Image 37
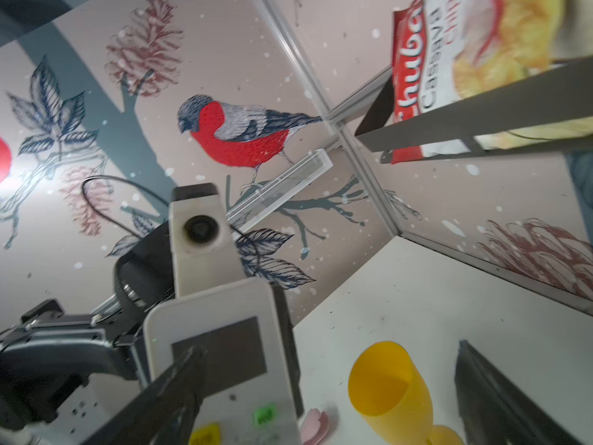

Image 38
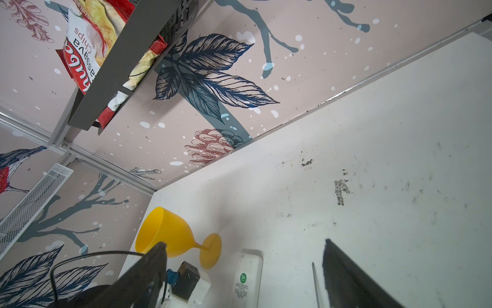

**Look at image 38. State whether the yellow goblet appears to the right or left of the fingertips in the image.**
left

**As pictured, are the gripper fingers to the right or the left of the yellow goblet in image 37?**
left

